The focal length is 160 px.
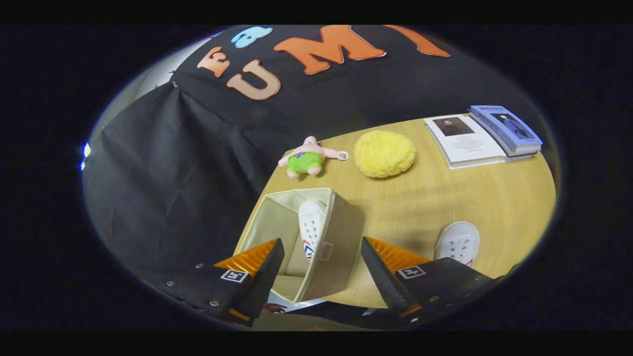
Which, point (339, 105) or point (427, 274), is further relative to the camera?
point (339, 105)

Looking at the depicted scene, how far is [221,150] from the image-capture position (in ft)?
2.887

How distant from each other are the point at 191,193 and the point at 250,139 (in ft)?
1.730

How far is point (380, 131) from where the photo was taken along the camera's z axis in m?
0.395

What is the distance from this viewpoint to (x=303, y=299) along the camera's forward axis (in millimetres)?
157

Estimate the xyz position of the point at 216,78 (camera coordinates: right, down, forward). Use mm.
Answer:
(-538, -615, 590)

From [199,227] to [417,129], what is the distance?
1.156 m

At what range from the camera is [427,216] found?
26.6 centimetres

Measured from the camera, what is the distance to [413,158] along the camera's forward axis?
1.090 ft

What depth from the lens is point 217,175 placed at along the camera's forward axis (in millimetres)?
870

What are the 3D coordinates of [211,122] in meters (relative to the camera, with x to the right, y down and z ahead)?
(-0.639, -0.390, 0.796)

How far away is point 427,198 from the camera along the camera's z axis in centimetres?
29.2

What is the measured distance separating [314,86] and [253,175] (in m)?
0.734

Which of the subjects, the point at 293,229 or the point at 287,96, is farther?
the point at 287,96

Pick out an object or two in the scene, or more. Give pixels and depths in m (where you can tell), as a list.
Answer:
- open beige fabric storage box [341,249]: 0.242 m
- pink plush toy [306,156]: 0.524 m
- yellow round cushion [384,153]: 0.347 m
- wooden table [470,198]

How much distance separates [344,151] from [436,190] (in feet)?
1.159

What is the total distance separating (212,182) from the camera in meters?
0.836
